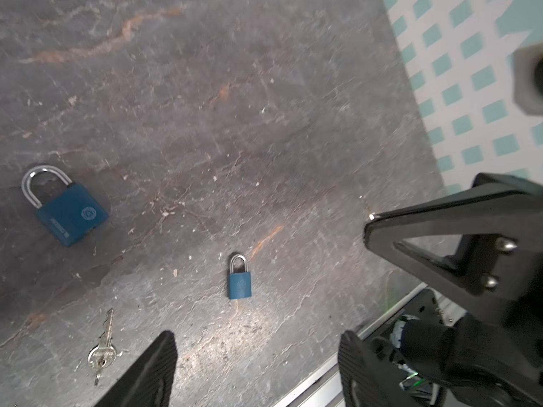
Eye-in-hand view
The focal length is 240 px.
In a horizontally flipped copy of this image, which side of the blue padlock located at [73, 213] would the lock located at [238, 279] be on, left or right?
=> Left.
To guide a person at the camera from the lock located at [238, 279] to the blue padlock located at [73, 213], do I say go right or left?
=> Left.
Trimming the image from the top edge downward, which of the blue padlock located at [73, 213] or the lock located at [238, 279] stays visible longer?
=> The lock.
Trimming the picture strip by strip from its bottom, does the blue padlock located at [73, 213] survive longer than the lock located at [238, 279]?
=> Yes.
